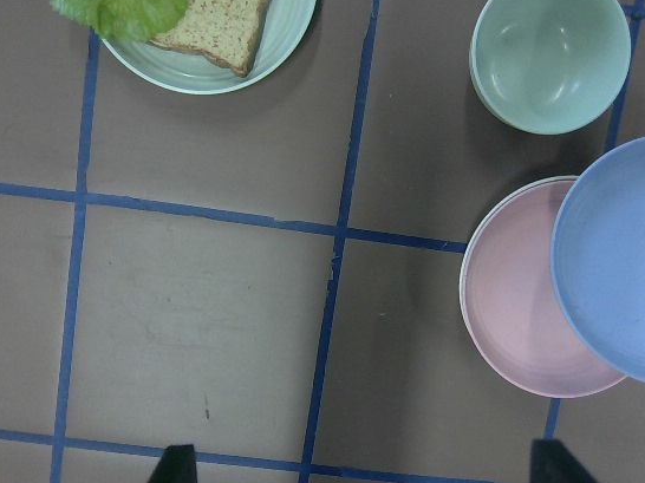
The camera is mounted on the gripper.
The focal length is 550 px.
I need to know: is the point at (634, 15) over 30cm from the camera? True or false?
True
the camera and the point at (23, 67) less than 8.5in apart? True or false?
False
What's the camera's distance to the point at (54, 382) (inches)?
20.5in
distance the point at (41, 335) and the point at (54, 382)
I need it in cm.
4.7cm
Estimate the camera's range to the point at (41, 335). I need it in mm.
516mm
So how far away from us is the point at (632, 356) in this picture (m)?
0.472m
